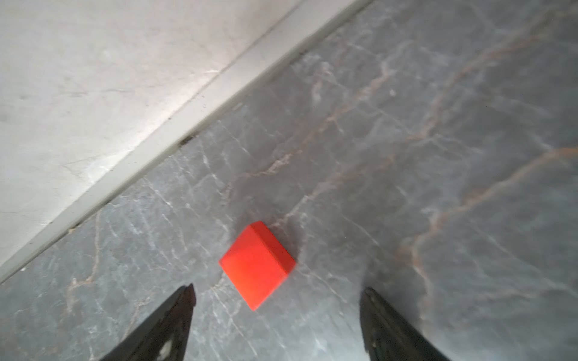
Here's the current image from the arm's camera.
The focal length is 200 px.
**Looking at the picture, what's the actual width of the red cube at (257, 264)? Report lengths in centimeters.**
approx. 3.2 centimeters

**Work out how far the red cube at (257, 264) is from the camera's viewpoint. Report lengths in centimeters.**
approx. 10.2 centimeters

